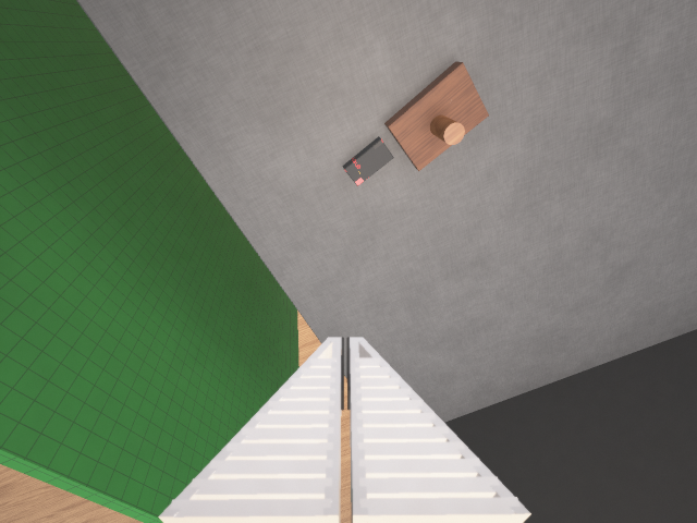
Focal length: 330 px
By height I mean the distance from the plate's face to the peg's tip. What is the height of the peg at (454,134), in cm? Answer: 4.1
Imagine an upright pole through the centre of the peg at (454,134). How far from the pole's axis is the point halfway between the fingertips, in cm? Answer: 14.7
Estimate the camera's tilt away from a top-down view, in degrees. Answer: 35
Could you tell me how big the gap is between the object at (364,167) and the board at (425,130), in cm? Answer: 1.3
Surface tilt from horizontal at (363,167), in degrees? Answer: 0
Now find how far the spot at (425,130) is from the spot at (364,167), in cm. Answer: 7.8
